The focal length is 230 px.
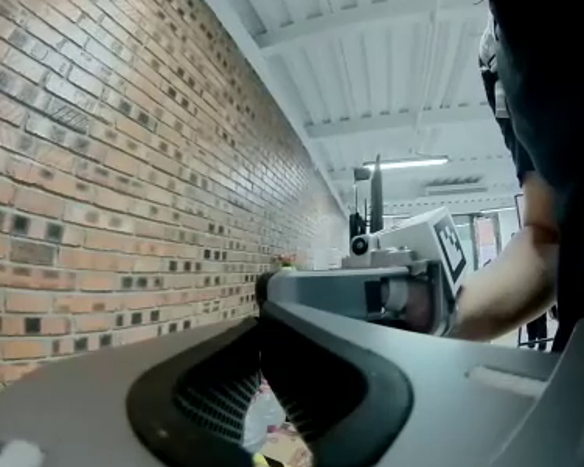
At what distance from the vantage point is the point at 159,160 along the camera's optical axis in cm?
74.2

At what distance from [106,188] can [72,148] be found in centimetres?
15.5

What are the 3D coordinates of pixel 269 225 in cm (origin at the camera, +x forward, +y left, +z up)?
(172.7, 16.5, 5.6)

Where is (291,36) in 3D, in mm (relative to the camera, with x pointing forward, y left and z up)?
(1464, -35, 1549)

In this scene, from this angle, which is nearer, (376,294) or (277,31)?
(376,294)

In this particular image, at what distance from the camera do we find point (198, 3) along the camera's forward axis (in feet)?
2.611

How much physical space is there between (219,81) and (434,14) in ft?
5.368

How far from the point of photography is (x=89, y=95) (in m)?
0.450

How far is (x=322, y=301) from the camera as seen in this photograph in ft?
0.486

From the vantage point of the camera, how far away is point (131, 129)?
0.610 m

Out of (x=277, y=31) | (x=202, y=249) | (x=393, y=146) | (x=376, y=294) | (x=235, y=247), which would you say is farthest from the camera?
(x=393, y=146)

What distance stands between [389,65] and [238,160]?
1.851 metres

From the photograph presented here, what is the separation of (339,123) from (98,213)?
3.060m

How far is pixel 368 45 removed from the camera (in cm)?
164.2

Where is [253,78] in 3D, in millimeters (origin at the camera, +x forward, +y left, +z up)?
(1426, 254, 1106)

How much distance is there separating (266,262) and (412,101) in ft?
8.322

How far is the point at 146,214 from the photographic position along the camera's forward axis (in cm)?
71.3

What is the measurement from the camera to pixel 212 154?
1.045 m

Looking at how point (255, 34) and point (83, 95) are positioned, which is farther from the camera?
point (255, 34)

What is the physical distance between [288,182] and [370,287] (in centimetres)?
202.5

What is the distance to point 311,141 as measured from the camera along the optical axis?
3.021 meters

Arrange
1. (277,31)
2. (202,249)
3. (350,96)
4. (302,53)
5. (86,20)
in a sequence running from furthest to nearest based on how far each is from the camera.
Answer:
(350,96) > (302,53) > (277,31) > (202,249) > (86,20)

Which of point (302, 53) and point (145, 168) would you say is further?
point (302, 53)
